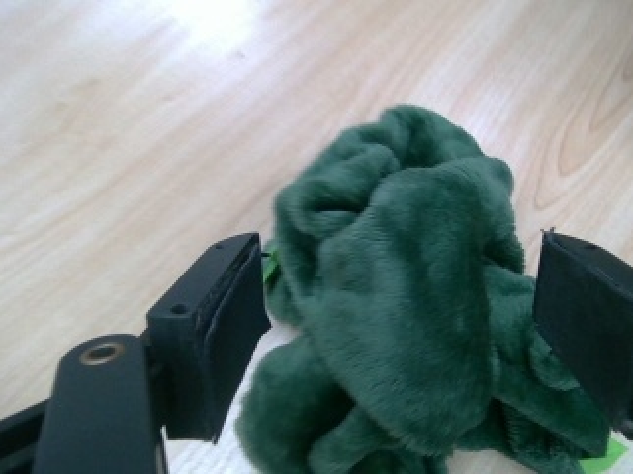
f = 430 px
Prompt: Measured from the camera, is the spot at pixel [279, 111] farther than the cloth near [410, 297]?
Response: yes

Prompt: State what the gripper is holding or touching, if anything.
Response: The gripper doesn't appear to be holding anything; its fingers are open on either side of a fuzzy green cloth.

Prompt: Please report the distance between the lens and the spot at pixel [299, 22].
Response: 29.6cm

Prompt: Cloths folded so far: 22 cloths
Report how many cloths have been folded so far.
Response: So far, 22 cloths have been folded.

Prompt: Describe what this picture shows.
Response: A crumpled, fuzzy dark green cloth lies on a light wood-grain surface between the black fingers of a gripper.

Prompt: How much distance separates the camera from the spot at pixel [539, 394]?
Response: 12.9cm

Prompt: Please determine how far apart the spot at pixel [210, 64] and the cloth near [410, 297] are.
Response: 23.8cm

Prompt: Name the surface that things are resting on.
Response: A light wood-grain surface

